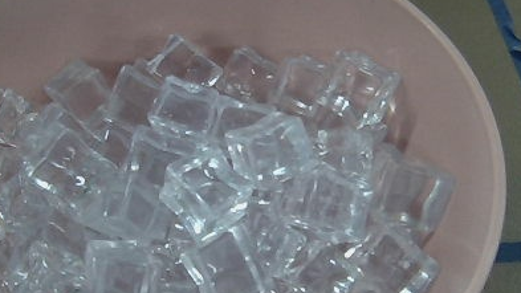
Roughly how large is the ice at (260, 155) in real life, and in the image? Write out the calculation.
Actual size: about 3.0 cm
Endpoints: (233, 167), (307, 136)
Size in pixels = sqrt((307 - 233)^2 + (167 - 136)^2) = 80 px
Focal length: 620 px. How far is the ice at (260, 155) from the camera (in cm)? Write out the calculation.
Depth = focal length * actual size / size in pixels = 620 * 3.0 / 80 = 23.2 cm
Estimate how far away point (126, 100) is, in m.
0.248
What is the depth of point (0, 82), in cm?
24.6
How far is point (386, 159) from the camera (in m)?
0.232
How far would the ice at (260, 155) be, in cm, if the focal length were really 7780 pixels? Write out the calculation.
Depth = focal length * actual size / size in pixels = 7780 * 3.0 / 80 = 291.8 cm
